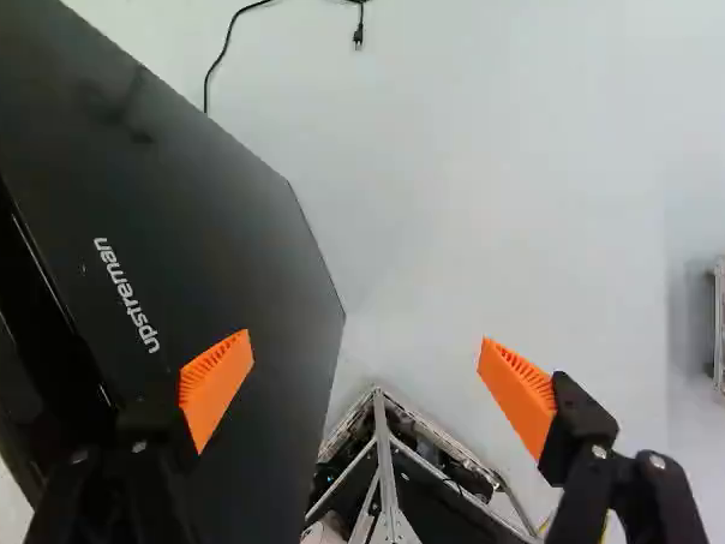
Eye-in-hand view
(1) Please report the distance between the lens and the surface at (x=612, y=390). Answer in a sentence.
Solution: The camera depth at the surface at (x=612, y=390) is 98.0 cm.
(2) Camera-to-surface at (x=549, y=387) range? Answer in a sentence.
Solution: The camera is separated from the surface at (x=549, y=387) by 13.2 cm.
(3) If I drew a straight line from the surface at (x=549, y=387) to the surface at (x=156, y=452), how long would it be? Answer in a sentence.
Solution: Measured point to point, the surface at (x=549, y=387) and the surface at (x=156, y=452) are 16.5 cm apart.
(4) distance from camera to the surface at (x=156, y=452)? Answer in a sentence.
Solution: The photo places the surface at (x=156, y=452) at a depth of 10.0 cm.
(5) Quick one: depth of the surface at (x=405, y=459)? Answer in a sentence.
Solution: From the lens, the surface at (x=405, y=459) is about 63.1 cm away.
(6) Distance of the surface at (x=294, y=11) from the lens? Answer in a sentence.
Solution: The surface at (x=294, y=11) sits 86.3 cm from the camera.
